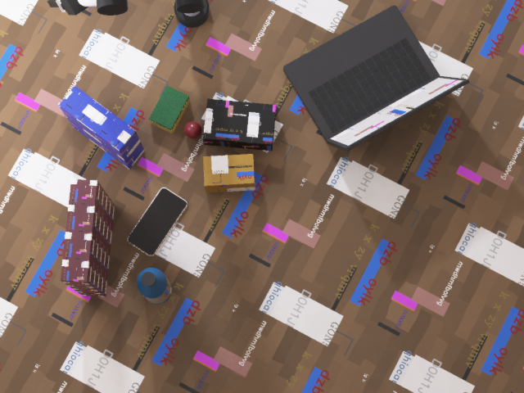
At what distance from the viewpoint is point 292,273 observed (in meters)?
2.702

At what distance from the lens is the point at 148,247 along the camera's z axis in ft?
8.885

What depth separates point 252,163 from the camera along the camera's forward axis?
8.770ft

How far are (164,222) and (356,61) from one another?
579 mm

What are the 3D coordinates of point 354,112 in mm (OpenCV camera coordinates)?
(212, -193, 2760)

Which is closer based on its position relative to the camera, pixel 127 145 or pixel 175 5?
pixel 127 145

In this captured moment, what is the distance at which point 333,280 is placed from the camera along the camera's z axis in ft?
8.850

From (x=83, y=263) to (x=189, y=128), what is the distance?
18.03 inches

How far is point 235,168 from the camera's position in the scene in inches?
105.17

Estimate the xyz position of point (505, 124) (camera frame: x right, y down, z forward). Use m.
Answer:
(0.562, -0.165, 2.763)

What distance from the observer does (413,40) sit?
279.2 centimetres

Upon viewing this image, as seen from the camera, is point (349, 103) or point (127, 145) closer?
point (127, 145)

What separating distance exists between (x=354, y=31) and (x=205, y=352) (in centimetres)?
81.9

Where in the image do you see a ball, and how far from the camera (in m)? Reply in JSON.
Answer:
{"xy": [192, 129], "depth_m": 2.728}

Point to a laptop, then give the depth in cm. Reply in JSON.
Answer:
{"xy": [368, 79], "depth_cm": 277.4}

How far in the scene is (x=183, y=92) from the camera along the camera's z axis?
278.6cm

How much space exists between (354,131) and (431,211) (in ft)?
0.847

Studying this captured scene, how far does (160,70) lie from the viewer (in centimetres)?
279.7
